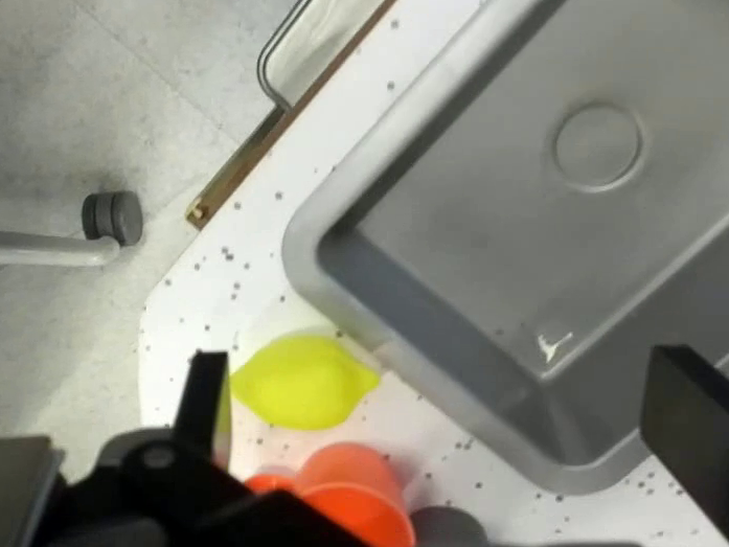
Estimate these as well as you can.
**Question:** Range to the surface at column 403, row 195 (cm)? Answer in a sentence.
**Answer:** I'd say 35 cm.

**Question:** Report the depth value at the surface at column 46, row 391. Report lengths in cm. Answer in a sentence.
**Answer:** Its depth is about 95 cm.

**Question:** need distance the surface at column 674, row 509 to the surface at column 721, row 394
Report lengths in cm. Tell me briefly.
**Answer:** roughly 24 cm

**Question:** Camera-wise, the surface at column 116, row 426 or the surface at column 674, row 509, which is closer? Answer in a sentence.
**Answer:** The nearer one is the surface at column 674, row 509.

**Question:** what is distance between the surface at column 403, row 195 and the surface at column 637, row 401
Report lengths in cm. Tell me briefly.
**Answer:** Straight line: 14 cm.

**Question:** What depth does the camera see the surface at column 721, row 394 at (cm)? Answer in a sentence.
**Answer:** I'd say 14 cm.

